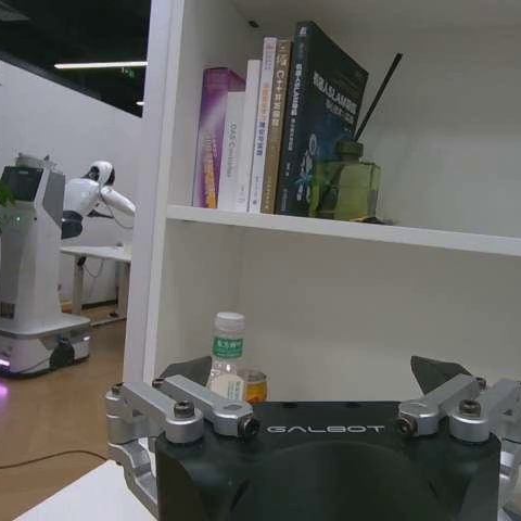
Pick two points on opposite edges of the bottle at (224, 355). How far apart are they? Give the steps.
Actual span ≈ 3.9 cm
Opposite edges: (213, 355), (241, 355)
Span in pixels = 241 − 213 = 28 px
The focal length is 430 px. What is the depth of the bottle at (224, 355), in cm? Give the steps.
Depth = focal length × actual span ÷ span in pixels = 430 × 3.9 ÷ 28 = 59.9 cm
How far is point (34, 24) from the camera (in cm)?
599.6
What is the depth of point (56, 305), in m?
2.774
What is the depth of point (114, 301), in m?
4.725
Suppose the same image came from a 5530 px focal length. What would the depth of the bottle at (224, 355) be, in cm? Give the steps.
Depth = focal length × actual span ÷ span in pixels = 5530 × 3.9 ÷ 28 = 770.2 cm
